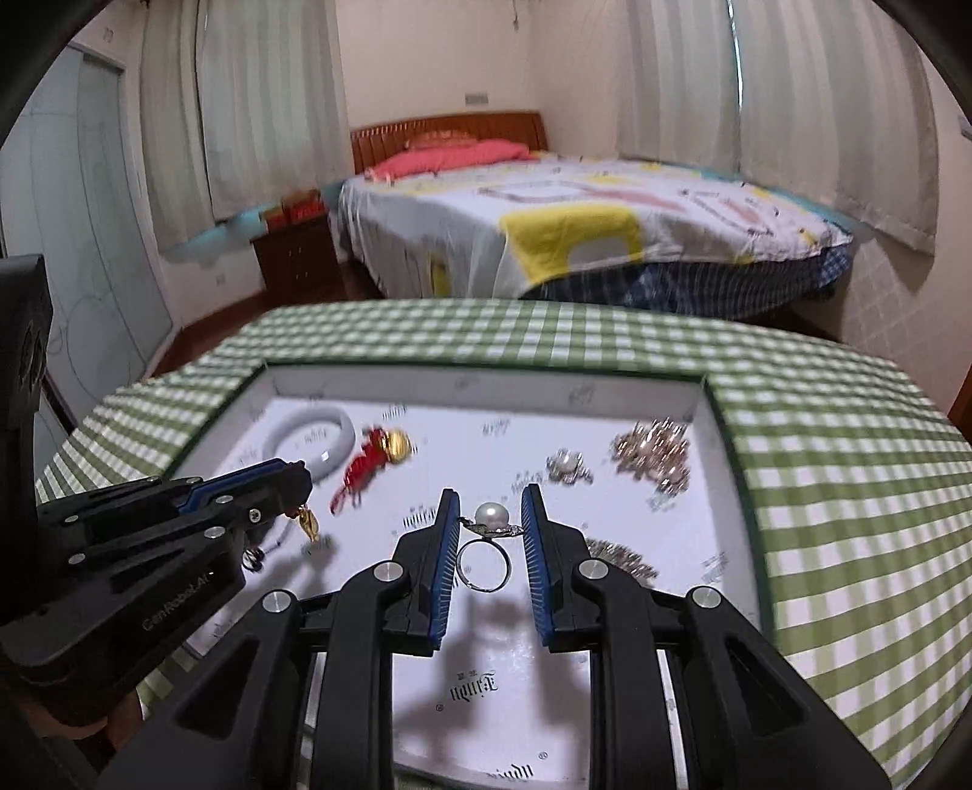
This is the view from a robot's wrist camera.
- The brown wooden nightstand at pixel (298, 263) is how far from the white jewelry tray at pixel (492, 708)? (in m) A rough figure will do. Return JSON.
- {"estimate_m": 2.15}
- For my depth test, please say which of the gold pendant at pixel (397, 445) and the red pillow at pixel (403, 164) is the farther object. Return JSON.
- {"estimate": "red pillow"}
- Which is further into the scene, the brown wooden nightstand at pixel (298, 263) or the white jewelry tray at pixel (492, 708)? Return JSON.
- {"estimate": "brown wooden nightstand"}
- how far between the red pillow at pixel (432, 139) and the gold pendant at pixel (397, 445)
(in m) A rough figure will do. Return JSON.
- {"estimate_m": 2.18}
